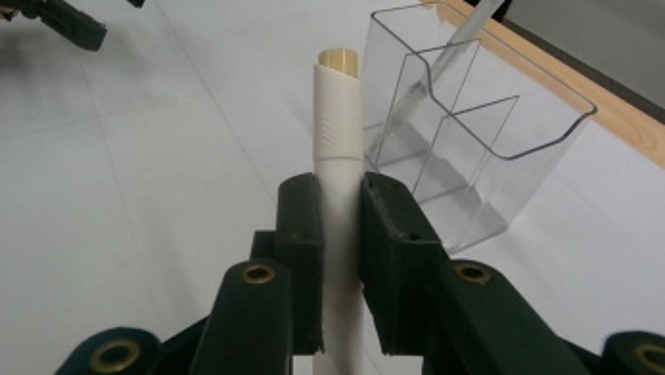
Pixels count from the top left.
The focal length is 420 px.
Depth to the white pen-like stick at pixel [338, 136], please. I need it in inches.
~3.8 in
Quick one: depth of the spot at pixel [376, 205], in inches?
~3.5 in
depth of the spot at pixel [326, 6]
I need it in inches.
~19.0 in
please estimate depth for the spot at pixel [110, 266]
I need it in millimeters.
~235 mm
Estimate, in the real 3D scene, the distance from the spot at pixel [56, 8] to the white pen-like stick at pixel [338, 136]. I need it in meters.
~0.279 m
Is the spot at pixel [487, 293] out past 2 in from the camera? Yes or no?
yes
